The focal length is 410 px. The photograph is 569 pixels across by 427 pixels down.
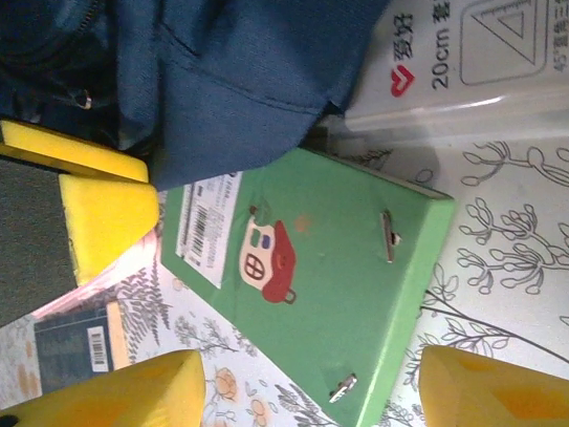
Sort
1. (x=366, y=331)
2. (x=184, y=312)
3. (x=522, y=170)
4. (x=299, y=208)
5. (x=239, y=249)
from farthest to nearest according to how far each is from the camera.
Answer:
(x=184, y=312), (x=239, y=249), (x=299, y=208), (x=366, y=331), (x=522, y=170)

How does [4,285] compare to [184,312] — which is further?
[184,312]

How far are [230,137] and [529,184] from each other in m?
0.102

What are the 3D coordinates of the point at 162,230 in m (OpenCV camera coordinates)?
(-0.074, 0.010, 0.256)

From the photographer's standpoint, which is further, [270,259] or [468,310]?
[270,259]

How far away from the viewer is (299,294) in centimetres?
16.0

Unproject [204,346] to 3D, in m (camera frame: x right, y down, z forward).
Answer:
(-0.045, 0.076, 0.236)

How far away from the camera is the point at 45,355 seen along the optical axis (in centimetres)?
40.8

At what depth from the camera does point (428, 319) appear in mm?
141

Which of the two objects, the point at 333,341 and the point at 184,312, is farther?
the point at 184,312

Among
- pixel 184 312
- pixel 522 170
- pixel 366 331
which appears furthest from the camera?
pixel 184 312

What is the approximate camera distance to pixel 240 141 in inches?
6.09

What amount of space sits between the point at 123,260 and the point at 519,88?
8.84 inches

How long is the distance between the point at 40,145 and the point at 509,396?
19.5 centimetres

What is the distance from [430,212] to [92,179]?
103mm

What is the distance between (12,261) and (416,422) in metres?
0.143

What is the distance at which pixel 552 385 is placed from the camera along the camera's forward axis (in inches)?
2.69

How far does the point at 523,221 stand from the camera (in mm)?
117

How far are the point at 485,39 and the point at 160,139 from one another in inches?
5.10

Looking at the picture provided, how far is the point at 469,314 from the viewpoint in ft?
0.427

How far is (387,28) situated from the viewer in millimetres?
144

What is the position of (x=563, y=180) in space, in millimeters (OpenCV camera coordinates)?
(78, -9, 110)

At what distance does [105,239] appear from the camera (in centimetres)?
13.4
